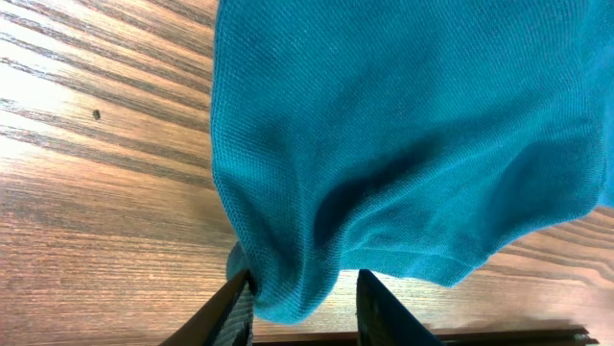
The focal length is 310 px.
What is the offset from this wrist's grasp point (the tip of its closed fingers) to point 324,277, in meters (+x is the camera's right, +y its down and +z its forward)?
(0.008, 0.010, 0.037)

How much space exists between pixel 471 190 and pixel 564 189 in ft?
0.151

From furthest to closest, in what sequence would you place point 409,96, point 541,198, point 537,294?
point 537,294, point 541,198, point 409,96

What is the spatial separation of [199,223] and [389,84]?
0.092m

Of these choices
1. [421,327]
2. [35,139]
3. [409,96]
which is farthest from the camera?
[409,96]

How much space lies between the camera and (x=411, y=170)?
13.3 cm

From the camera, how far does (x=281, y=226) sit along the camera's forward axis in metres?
0.118

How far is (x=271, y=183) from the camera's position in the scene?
0.112 meters

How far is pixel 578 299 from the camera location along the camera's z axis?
326mm

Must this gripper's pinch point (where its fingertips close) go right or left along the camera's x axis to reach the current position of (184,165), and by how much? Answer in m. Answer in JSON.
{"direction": "left", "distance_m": 0.043}

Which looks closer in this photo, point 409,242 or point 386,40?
point 386,40

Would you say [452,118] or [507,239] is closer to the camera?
[452,118]

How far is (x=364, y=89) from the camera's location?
0.362 feet

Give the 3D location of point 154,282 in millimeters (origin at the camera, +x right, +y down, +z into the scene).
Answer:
(-70, 50, 142)

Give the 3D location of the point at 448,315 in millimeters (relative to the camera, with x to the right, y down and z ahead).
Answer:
(117, 118, 257)

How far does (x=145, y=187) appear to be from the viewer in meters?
0.112

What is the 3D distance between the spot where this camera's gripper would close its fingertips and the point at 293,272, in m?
0.023

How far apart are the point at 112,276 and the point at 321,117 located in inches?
4.39

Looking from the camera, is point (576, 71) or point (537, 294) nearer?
point (576, 71)

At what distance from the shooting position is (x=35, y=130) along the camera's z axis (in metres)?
0.091

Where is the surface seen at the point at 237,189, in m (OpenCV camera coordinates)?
(-0.025, 0.006, 0.110)

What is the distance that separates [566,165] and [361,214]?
4.35 inches

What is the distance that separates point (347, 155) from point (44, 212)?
0.111 m

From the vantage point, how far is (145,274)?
137 mm

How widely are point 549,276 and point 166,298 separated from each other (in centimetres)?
30.2

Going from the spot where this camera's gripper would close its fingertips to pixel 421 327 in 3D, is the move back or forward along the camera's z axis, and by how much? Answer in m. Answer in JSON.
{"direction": "back", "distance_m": 0.034}

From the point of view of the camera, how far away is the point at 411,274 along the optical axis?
184mm
